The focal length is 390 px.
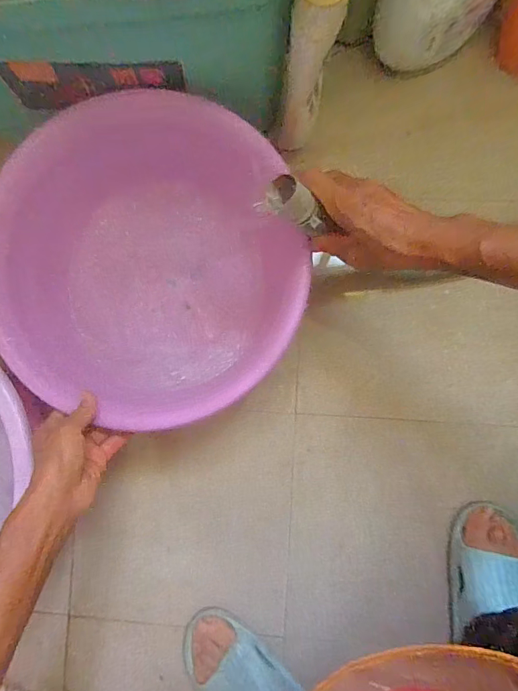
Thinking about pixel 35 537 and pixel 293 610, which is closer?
pixel 35 537

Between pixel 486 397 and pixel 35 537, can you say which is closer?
pixel 35 537

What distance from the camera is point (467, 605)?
1.505 feet

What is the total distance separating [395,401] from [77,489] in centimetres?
40.6

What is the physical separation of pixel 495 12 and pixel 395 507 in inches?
25.76

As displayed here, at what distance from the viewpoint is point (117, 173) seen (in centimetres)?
50.7

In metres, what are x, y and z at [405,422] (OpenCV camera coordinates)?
(0.200, 0.107, 0.532)

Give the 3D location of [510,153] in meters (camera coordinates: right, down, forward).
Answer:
(0.398, -0.302, 0.655)

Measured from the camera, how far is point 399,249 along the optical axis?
1.086 feet

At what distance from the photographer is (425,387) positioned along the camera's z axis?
537 mm

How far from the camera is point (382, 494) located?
525mm

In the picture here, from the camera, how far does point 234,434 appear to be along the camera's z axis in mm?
539

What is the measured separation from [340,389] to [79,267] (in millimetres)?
391

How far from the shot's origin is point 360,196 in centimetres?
34.5

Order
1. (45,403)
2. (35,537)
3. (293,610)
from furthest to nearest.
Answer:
(293,610) > (45,403) > (35,537)

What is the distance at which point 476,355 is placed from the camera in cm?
53.8

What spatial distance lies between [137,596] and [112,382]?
0.31m

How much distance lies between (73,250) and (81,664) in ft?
1.88

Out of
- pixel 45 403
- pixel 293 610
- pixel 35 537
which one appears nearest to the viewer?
pixel 35 537

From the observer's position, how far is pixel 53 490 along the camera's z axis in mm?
320

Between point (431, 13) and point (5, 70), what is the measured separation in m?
0.48

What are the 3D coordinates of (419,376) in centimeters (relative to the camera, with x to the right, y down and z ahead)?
(22.0, 4.4, 53.9)

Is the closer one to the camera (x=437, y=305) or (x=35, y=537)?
(x=35, y=537)
